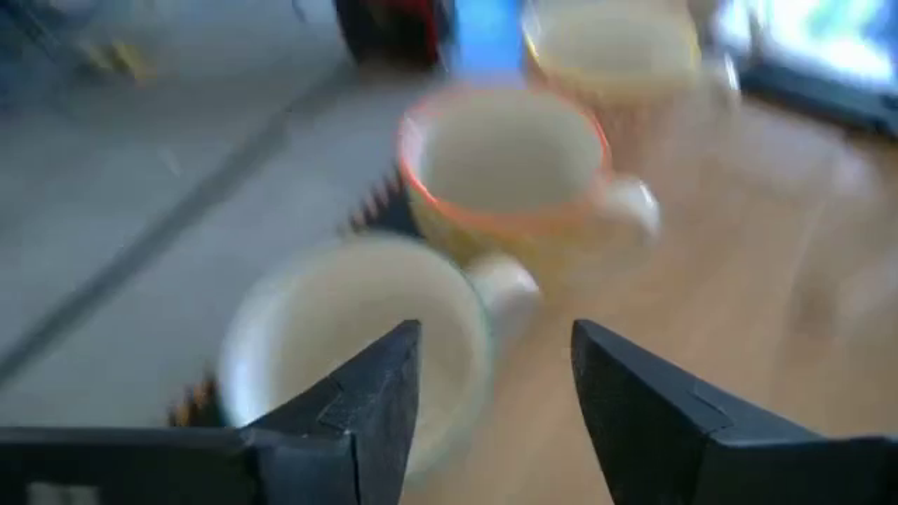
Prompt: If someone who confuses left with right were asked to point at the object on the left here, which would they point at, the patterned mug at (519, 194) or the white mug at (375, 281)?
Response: the patterned mug

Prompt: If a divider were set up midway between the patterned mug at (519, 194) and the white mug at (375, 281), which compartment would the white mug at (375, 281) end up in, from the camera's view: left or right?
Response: left

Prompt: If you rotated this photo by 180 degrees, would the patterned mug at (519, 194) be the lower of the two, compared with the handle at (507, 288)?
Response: yes

